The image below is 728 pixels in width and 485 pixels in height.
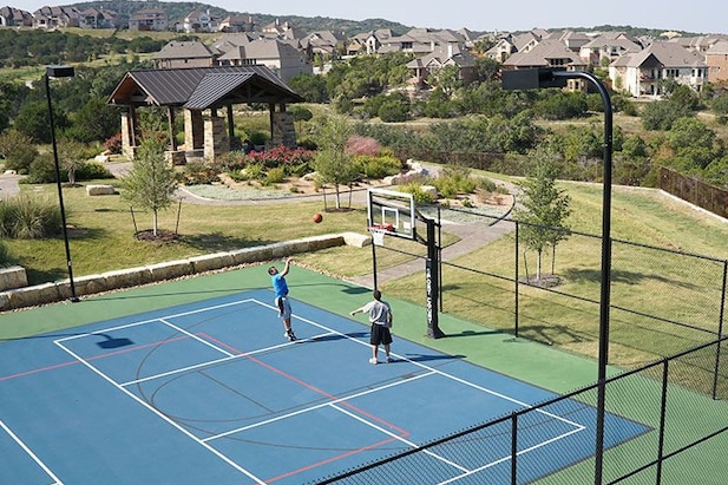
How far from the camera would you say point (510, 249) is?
2774 centimetres

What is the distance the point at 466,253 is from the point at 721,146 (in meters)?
56.4

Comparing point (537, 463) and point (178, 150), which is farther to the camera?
point (178, 150)

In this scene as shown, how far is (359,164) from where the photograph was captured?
3985cm

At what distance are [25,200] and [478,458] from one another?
20382 millimetres

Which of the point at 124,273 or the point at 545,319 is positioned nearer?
the point at 545,319

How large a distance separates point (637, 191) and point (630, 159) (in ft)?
83.9

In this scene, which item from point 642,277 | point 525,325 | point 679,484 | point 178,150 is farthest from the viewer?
point 178,150

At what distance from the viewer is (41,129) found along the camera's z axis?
52.8 metres

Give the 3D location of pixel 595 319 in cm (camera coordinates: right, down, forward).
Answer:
(558, 185, 2083)

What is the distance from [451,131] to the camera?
246ft

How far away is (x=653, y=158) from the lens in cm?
7058

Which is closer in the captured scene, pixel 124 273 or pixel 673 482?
pixel 673 482

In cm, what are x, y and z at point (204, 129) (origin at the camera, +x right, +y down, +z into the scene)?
(-809, -575, 4395)

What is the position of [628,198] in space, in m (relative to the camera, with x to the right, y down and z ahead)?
(12.42, -2.05, 40.57)

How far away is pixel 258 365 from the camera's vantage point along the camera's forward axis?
18.8m

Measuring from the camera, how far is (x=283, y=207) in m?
34.8

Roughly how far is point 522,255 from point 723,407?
12.2 meters

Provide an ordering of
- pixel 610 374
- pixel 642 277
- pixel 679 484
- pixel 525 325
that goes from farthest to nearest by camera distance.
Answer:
pixel 642 277, pixel 525 325, pixel 610 374, pixel 679 484

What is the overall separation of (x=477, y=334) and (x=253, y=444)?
23.4ft

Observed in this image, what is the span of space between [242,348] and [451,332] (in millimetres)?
4929

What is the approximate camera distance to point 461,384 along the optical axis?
56.9 feet

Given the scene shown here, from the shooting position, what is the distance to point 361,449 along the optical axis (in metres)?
14.7
